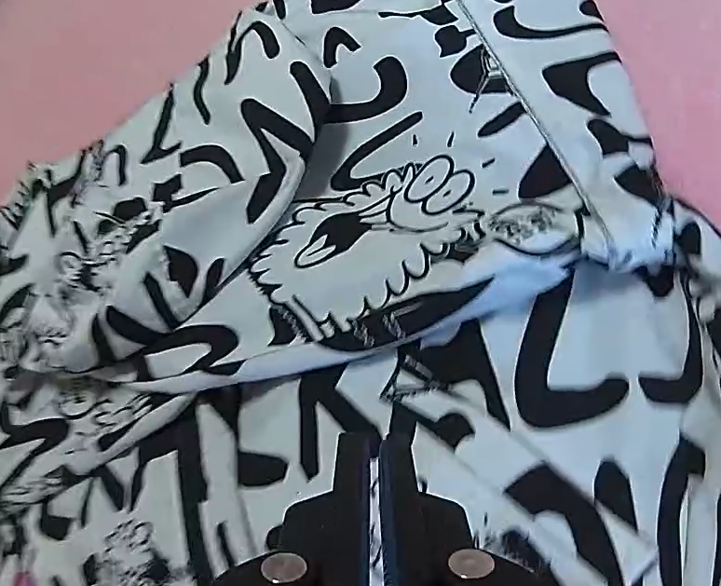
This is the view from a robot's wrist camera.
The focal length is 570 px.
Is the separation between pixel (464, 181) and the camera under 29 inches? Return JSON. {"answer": true}
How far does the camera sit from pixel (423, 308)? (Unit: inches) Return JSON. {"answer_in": 10.8}
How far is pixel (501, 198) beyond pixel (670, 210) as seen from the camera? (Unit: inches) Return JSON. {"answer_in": 2.1}
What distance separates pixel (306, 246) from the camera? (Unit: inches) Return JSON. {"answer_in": 12.9}
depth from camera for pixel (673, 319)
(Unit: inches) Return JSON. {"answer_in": 9.0}
